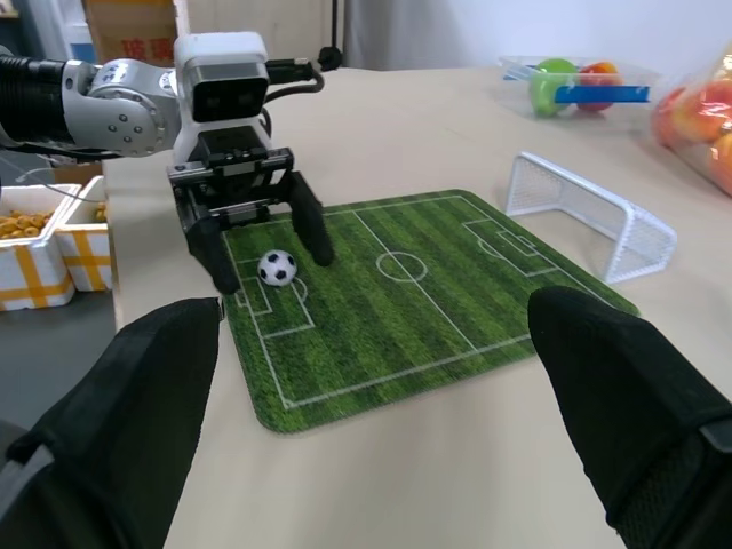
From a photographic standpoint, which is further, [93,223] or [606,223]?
[93,223]

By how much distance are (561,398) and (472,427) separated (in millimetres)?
117

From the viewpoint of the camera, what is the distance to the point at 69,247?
4.548ft

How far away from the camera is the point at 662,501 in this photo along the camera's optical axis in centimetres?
6.3

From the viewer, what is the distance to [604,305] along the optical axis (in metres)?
0.083

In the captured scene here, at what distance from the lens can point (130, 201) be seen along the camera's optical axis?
369 mm

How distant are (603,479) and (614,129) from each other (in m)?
0.669

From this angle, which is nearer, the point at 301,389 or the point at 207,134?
the point at 301,389

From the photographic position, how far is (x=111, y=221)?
0.340 meters

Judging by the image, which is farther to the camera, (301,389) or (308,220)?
(308,220)

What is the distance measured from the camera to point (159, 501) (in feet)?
0.234

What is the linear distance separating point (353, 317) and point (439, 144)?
0.333 metres

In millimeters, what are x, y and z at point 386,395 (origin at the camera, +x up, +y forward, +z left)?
(-57, 211, -12)

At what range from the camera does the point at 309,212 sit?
273mm

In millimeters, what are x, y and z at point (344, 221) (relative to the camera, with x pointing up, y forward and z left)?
(40, 354, 12)

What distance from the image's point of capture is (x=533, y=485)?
176 millimetres

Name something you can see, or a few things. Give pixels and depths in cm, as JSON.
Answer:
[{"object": "mat", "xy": [400, 297], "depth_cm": 27.4}]

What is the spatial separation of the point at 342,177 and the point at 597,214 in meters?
0.223
